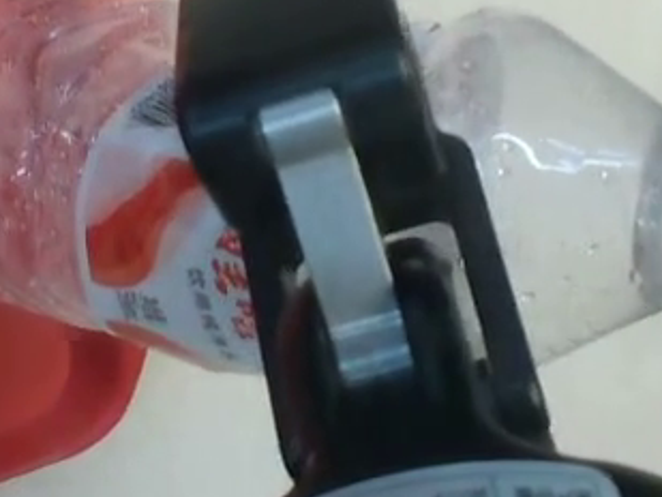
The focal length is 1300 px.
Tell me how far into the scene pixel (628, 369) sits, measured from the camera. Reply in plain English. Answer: Roughly 61.0cm.
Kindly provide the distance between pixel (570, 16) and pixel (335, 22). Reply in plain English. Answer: Around 31.3cm, point to point.
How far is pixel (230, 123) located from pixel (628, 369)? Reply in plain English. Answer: About 47.5cm.
